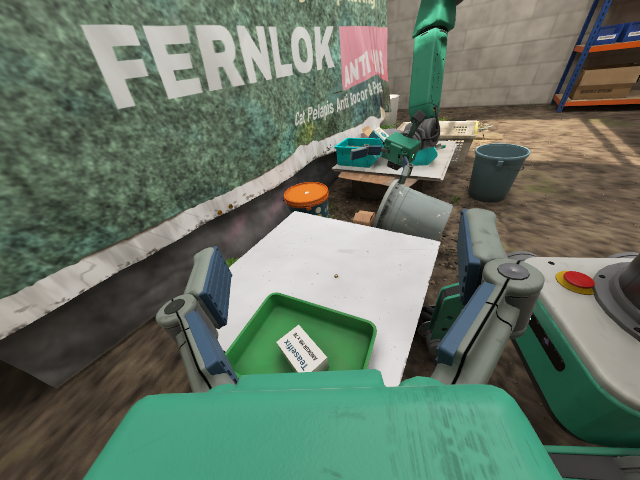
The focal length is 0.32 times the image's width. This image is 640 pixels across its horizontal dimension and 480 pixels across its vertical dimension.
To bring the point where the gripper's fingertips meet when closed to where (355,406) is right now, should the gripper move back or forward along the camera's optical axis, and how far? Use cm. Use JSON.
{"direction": "back", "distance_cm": 8.9}

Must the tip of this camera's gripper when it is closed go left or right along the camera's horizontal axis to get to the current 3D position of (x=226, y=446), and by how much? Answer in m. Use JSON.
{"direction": "left", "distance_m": 0.022}

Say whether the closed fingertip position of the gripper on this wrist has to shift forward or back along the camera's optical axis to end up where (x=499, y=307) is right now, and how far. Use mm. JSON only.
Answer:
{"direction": "back", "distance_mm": 60}

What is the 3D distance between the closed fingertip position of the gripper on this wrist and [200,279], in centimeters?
6.7

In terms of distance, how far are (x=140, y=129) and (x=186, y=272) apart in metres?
0.537

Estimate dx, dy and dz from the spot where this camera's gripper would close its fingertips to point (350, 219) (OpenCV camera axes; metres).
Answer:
(0.164, -0.118, 1.162)

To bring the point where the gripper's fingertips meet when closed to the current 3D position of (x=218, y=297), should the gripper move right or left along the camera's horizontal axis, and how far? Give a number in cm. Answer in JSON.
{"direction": "left", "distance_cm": 5.4}

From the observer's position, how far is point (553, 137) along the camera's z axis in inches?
73.48

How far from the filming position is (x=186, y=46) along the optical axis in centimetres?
75.9

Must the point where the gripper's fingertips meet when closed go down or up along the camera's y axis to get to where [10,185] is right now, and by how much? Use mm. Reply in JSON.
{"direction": "up", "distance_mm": 132}

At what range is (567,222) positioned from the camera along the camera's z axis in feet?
3.455

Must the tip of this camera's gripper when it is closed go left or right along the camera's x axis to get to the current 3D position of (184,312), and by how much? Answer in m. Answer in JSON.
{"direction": "left", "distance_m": 0.059}

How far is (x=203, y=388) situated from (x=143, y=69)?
0.956 metres

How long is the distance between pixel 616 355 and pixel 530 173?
1626 mm

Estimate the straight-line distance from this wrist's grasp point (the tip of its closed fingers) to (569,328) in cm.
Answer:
38.4

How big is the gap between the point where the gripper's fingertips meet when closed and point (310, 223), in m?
0.819

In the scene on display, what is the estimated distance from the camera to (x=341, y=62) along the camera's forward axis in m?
1.399

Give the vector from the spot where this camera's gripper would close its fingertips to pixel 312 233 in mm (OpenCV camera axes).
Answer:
(-36, -28, 757)

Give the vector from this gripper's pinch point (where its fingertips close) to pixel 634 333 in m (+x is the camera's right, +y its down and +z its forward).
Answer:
(0.380, 0.111, 0.156)

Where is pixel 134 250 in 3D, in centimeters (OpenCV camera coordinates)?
(-61.3, 3.5, 76.1)
